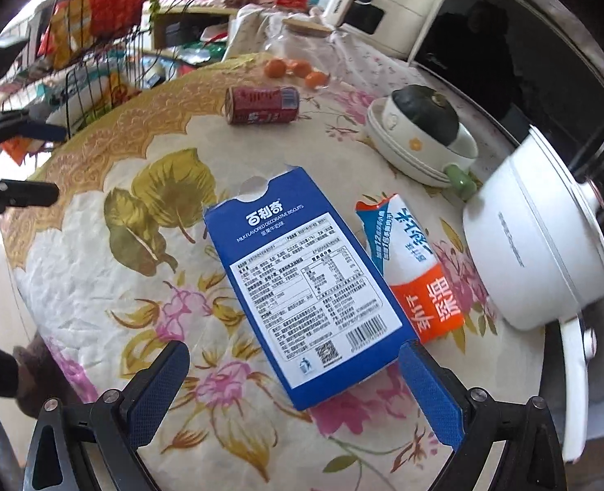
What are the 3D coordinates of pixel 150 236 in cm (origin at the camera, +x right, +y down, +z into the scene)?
(-12.9, -1.0, 18.9)

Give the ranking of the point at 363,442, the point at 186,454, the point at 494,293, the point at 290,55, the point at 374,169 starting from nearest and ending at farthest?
the point at 186,454
the point at 363,442
the point at 494,293
the point at 374,169
the point at 290,55

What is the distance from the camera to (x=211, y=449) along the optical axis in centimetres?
11.9

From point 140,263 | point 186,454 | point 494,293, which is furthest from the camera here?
point 494,293

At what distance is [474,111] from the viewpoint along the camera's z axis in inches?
13.06

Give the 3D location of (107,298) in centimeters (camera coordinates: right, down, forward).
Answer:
(-15.3, 3.8, 15.3)

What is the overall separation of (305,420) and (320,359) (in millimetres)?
54

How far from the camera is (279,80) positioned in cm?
38.9

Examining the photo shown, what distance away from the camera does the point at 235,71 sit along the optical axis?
1.236 feet

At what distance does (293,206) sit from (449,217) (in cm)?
24.1

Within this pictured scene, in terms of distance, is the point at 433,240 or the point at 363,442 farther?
the point at 433,240

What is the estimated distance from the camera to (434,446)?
0.148m

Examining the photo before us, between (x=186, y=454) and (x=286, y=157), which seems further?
(x=286, y=157)

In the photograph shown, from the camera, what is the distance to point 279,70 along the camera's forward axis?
0.379m

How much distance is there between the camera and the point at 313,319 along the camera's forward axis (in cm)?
15.0

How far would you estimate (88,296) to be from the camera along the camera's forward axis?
0.483 ft

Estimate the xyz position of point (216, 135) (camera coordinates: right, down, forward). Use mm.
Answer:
(-101, -135, 272)

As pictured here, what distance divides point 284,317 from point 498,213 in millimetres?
257

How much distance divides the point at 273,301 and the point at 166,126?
267mm

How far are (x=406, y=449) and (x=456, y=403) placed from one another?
15.0 cm

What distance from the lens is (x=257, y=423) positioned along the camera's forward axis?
0.451ft

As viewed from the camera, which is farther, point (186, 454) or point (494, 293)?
point (494, 293)

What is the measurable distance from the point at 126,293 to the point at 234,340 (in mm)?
95
